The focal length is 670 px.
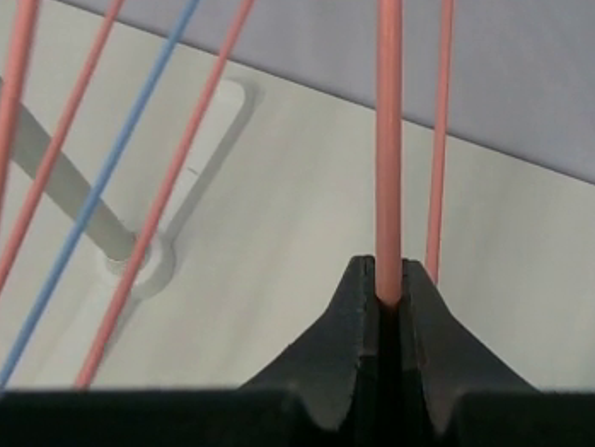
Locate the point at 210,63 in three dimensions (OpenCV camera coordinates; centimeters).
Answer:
(-8.3, -15.5, 65.8)

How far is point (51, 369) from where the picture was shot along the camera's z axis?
21.14 inches

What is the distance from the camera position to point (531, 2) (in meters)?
0.409

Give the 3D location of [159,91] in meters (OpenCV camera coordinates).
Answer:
(-0.129, -0.126, 0.653)

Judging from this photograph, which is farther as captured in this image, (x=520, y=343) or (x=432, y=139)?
(x=432, y=139)

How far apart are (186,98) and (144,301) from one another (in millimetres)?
198

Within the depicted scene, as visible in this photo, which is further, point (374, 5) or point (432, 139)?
point (432, 139)

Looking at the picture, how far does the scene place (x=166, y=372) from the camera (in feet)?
1.776

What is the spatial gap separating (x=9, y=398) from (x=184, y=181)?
560mm

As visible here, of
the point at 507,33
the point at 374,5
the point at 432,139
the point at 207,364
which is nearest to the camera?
the point at 507,33

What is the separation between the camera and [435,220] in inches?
21.61

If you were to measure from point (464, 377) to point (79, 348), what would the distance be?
501 mm

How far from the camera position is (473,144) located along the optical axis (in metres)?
0.587

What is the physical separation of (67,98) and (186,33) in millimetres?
128

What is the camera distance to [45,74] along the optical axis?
2.224ft

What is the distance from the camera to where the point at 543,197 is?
1.825 ft

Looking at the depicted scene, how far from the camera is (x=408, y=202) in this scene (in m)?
0.571

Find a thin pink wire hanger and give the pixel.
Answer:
(387, 94)
